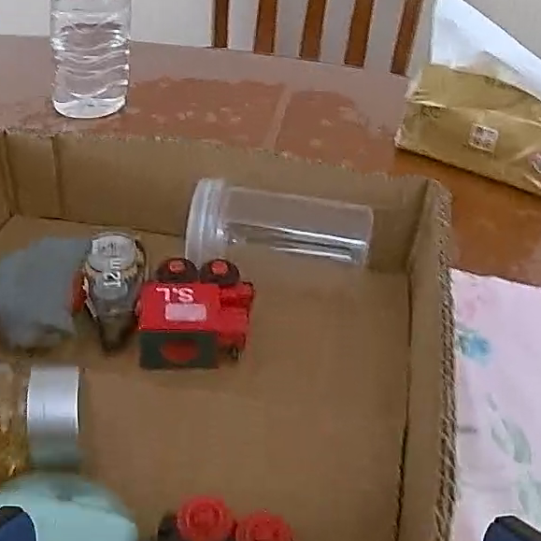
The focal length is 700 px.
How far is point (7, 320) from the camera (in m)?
0.291
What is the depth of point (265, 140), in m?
0.502
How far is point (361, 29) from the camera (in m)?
1.114
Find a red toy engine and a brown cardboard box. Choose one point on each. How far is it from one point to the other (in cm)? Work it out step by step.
Red toy engine: pixel (193, 312), depth ≈ 30.4 cm
Brown cardboard box: pixel (329, 431), depth ≈ 29.7 cm
Offset across the image ≈ 7.8 cm
Depth offset = 30.4 - 29.7 = 0.7 cm
Total distance = sqrt(offset across the image^2 + depth offset^2) = sqrt(7.8^2 + 0.7^2) = 7.8 cm
